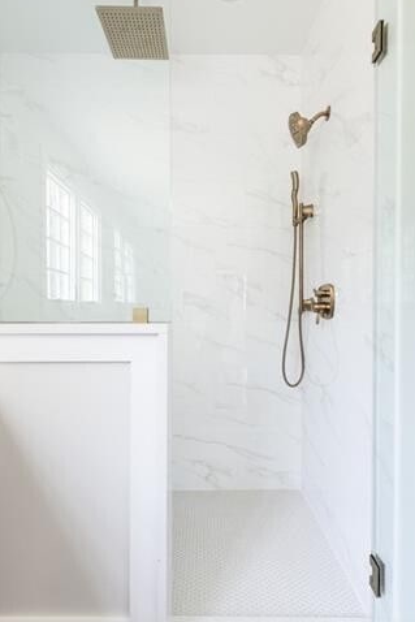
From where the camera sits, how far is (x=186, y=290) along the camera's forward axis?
7.23 ft

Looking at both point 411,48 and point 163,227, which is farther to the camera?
point 163,227

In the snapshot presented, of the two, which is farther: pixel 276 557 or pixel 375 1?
pixel 276 557

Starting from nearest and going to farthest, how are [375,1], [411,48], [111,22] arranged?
1. [411,48]
2. [375,1]
3. [111,22]

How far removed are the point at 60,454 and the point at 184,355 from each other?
1.11 metres

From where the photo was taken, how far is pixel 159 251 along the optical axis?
4.36 feet

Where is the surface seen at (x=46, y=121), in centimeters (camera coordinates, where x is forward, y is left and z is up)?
(138, 56, 66)

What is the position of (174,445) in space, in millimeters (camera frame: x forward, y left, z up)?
(2240, 179, -741)

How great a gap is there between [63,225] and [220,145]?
1188mm

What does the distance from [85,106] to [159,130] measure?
290 mm

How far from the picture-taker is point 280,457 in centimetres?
224

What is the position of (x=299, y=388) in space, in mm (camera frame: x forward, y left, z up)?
(2217, -512, -426)

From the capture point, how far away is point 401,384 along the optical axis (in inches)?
42.6

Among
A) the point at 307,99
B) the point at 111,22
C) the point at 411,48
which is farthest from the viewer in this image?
the point at 307,99

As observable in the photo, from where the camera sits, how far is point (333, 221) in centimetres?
163

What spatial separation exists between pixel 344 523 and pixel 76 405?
111cm

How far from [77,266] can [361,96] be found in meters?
1.13

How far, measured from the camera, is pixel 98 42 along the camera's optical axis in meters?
1.44

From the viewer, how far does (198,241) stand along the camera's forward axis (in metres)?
2.19

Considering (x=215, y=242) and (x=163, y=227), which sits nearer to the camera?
(x=163, y=227)

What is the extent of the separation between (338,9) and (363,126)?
0.63m

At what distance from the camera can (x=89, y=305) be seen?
125cm

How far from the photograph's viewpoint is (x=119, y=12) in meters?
1.39
